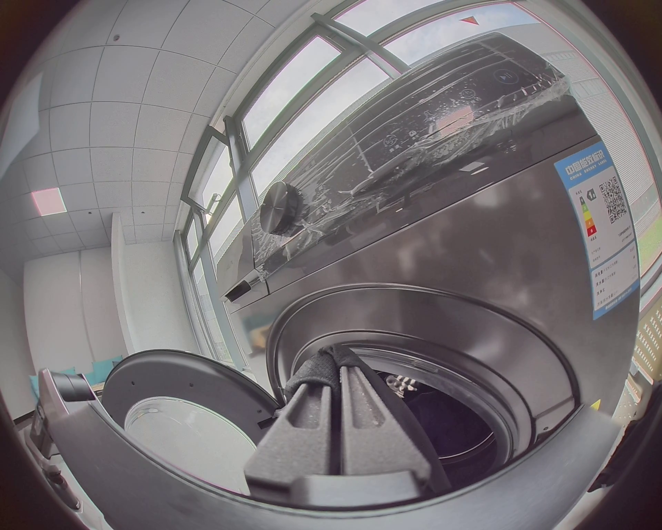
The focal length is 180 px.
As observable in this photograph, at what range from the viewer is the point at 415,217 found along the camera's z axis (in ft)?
0.373

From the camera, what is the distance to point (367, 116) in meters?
0.122

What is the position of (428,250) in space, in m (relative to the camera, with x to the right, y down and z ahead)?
(0.067, -0.010, 0.113)

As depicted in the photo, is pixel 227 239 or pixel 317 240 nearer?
pixel 317 240

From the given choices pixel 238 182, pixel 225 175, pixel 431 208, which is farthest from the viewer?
pixel 225 175

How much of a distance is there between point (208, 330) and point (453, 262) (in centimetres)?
373.1

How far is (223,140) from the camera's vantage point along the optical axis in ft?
5.046

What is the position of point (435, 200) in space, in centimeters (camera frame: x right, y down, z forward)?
(6.9, -4.2, 10.4)

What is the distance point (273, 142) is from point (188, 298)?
3062mm

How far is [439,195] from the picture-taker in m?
0.101

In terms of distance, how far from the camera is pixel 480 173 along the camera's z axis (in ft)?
0.273

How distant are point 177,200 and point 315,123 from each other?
2734 millimetres

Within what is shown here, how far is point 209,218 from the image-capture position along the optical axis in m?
2.110

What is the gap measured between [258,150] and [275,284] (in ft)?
5.401

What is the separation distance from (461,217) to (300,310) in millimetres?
185

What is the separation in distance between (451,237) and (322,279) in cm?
11.7

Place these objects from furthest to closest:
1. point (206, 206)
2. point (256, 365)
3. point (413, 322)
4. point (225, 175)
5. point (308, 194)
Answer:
point (206, 206)
point (225, 175)
point (256, 365)
point (308, 194)
point (413, 322)

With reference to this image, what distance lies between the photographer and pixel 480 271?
0.095m

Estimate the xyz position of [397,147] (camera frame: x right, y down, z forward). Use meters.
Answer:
(0.047, -0.083, 0.107)

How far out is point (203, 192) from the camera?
225.8 cm

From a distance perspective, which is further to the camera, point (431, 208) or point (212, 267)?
point (212, 267)

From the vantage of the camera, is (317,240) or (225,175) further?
(225,175)

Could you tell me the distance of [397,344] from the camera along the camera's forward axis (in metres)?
0.148
